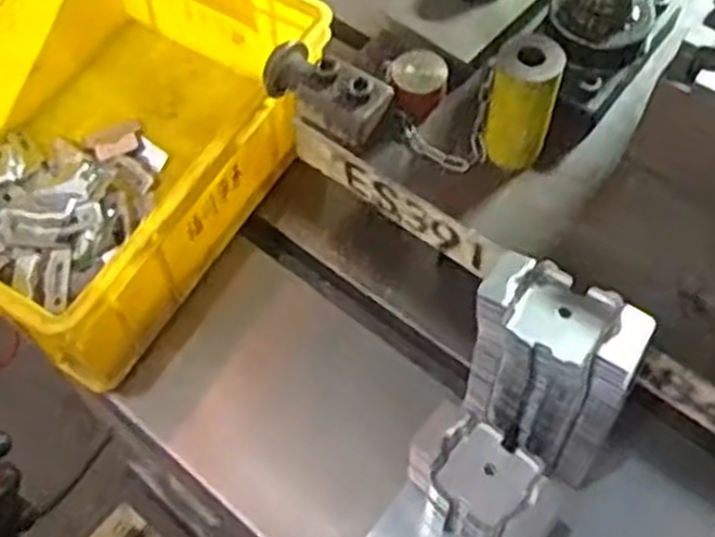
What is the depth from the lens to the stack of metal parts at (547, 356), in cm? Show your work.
Edge pixels: (590, 286), (511, 447)
Real size across the line of sight ≈ 11.1 cm
Apparent size = √((590 - 511)² + (447 - 286)²) = 179 px
Focal length ≈ 860 px
Distance = focal length · real size / apparent size = 860 · 11.1 / 179 = 53.3 cm
